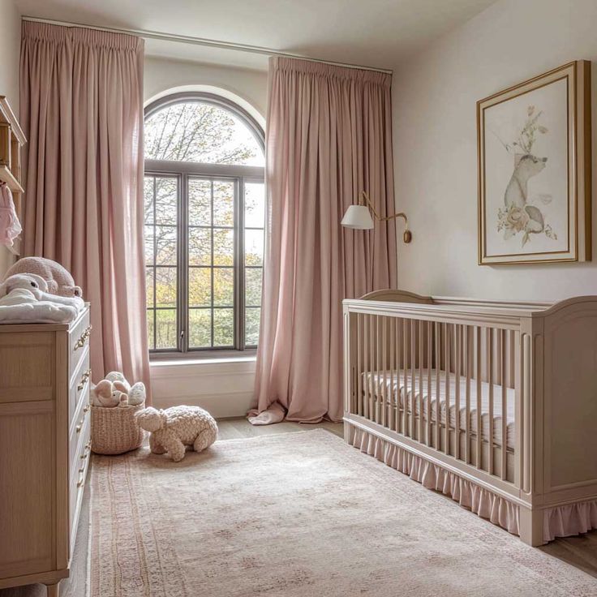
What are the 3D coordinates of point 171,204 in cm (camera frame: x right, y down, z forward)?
(-92, -68, 405)

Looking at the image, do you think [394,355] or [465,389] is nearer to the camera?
[465,389]

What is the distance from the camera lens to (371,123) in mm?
4113

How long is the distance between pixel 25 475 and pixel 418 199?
3.04m

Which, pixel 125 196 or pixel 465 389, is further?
pixel 125 196

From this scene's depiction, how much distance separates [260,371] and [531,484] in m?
2.24

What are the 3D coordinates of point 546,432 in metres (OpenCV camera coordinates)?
(0.88, 0.48, 2.00)

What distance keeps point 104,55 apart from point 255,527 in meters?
2.92

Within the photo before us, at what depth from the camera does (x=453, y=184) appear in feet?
11.5

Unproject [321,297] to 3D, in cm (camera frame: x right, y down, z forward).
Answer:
(16, -1, 398)

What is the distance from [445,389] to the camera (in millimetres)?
2525

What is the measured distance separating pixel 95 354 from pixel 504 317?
2.42 meters

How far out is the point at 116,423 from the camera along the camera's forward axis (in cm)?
304

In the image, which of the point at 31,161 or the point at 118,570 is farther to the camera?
the point at 31,161

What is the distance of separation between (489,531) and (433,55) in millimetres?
2945

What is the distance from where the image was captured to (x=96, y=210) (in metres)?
3.46

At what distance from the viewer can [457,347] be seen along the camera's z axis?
8.38 feet

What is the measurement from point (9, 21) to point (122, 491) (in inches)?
97.9

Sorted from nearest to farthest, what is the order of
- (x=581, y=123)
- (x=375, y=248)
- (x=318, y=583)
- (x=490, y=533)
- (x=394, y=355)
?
1. (x=318, y=583)
2. (x=490, y=533)
3. (x=581, y=123)
4. (x=394, y=355)
5. (x=375, y=248)

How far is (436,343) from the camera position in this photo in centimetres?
270

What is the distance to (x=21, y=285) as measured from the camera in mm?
1920

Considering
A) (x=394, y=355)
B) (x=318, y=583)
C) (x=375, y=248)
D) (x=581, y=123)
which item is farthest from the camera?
(x=375, y=248)

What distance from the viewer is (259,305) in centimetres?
428
